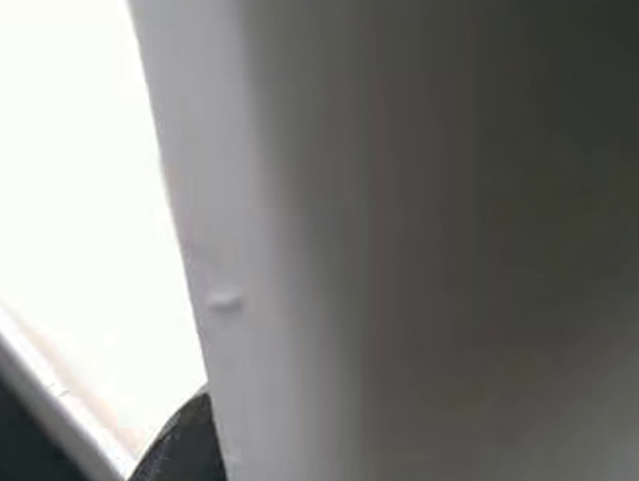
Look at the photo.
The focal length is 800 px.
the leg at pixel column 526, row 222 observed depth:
48 mm
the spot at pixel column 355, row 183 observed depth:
50 mm
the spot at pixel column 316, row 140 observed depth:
51 mm
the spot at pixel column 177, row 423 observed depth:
71 mm
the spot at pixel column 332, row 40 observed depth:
47 mm
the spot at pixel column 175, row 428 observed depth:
71 mm
